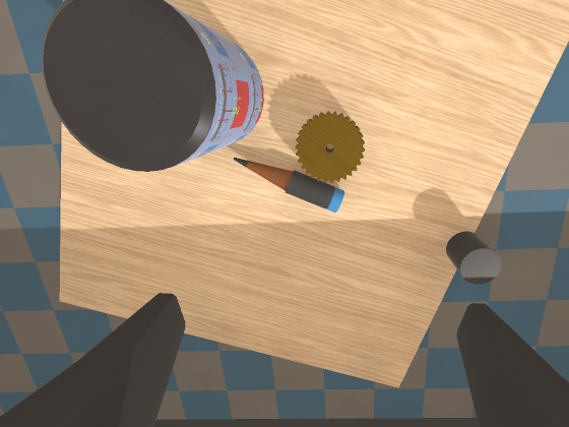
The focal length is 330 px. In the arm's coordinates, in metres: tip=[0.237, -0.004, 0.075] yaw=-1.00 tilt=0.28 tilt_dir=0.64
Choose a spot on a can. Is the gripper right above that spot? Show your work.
Can: pixel (145, 79)
Spot straight below the gripper: (330, 190)
Offset right in the image ≈ -0.077 m
Offset up in the image ≈ 0.067 m
Image right, in the arm's axes = (cos(yaw), sin(yaw)) = (cos(-1.00), sin(-1.00)) = (0.540, -0.841)
Image up, in the arm's axes = (-sin(yaw), cos(yaw)) = (0.841, 0.540)
Move = offset right * image right + offset up * image up = -0.077 * (0.540, -0.841) + 0.067 * (0.841, 0.540) = (0.015, 0.101) m
Target = tip + move = (0.237, -0.004) + (0.015, 0.101) = (0.252, 0.097) m
Distance to move = sqrt(0.015^2 + 0.101^2) = 0.102 m
Lined up (within 0.02 m)? 0.102 >= 0.02, so no
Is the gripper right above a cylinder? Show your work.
Cylinder: pixel (473, 257)
Spot straight below the gripper: (330, 190)
Offset right in the image ≈ 0.108 m
Offset up in the image ≈ -0.042 m
Image right, in the arm's axes = (cos(yaw), sin(yaw)) = (cos(-1.00), sin(-1.00)) = (0.540, -0.841)
Image up, in the arm's axes = (-sin(yaw), cos(yaw)) = (0.841, 0.540)
Move = offset right * image right + offset up * image up = 0.108 * (0.540, -0.841) + (-0.042) * (0.841, 0.540) = (0.023, -0.114) m
Target = tip + move = (0.237, -0.004) + (0.023, -0.114) = (0.260, -0.118) m
Distance to move = sqrt(0.023^2 + (-0.114)^2) = 0.116 m
Lined up (within 0.02 m)? 0.116 >= 0.02, so no
